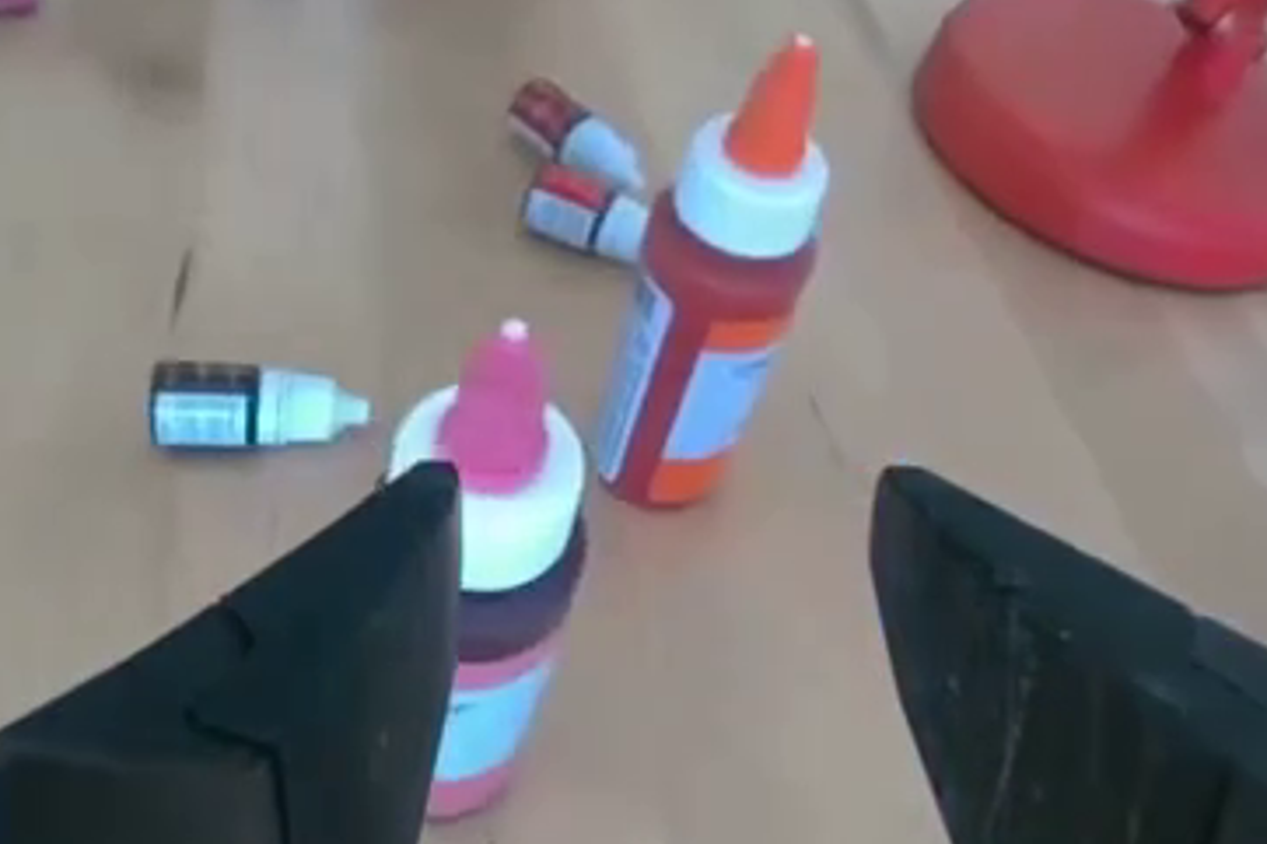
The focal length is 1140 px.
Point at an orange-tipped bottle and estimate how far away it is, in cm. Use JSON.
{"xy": [729, 246], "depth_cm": 21.7}
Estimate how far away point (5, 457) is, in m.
0.252
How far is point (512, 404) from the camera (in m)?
0.147
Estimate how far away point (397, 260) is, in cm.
31.2
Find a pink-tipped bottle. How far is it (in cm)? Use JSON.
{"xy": [488, 422], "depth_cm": 14.8}
